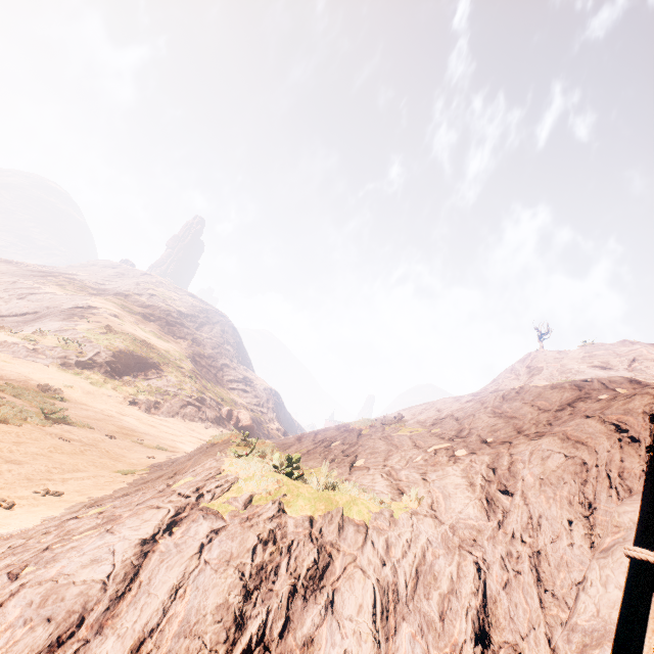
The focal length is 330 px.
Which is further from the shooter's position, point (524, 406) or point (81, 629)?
point (524, 406)

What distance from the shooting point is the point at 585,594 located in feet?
13.9

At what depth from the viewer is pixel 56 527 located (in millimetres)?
4660

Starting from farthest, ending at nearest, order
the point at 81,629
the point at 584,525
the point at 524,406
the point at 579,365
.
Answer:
the point at 579,365
the point at 524,406
the point at 584,525
the point at 81,629

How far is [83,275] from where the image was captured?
220ft

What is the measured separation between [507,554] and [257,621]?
4063 millimetres

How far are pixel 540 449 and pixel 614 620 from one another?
3.43 meters

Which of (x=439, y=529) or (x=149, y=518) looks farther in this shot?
(x=439, y=529)

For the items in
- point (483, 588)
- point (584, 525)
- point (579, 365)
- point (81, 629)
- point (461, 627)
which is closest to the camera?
point (81, 629)

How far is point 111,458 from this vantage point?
12883 mm

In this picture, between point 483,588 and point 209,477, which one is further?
point 209,477

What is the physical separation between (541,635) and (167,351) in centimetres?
4672

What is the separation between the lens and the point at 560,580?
487cm

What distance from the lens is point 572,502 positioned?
18.5 feet

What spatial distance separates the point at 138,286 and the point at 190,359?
2857cm

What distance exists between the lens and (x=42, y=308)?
4106cm

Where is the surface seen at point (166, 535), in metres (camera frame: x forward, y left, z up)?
(4.07, 2.01, -2.60)

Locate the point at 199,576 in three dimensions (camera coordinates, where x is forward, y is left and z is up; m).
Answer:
(3.70, 1.44, -2.82)

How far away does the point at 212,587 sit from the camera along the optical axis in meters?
3.65

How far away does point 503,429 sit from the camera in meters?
9.10

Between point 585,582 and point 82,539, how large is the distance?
6.73 meters

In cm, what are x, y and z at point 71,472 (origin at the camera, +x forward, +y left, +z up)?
(975, 763, -434)

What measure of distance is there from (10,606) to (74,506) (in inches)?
198
